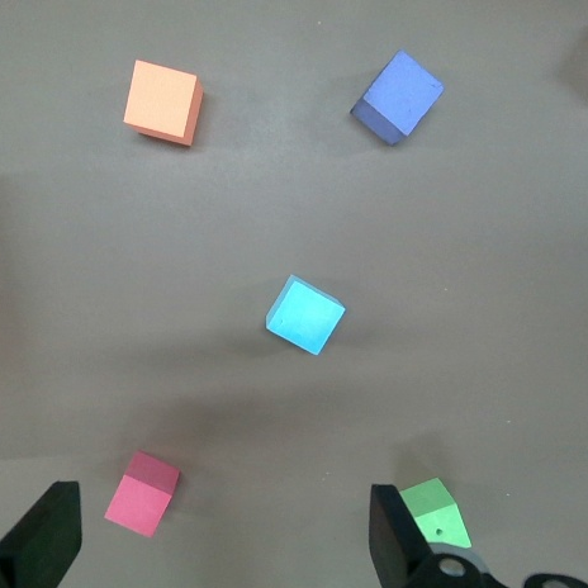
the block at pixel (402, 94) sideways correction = right by 15.0 cm
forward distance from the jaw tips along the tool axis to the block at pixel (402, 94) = 33.4 cm
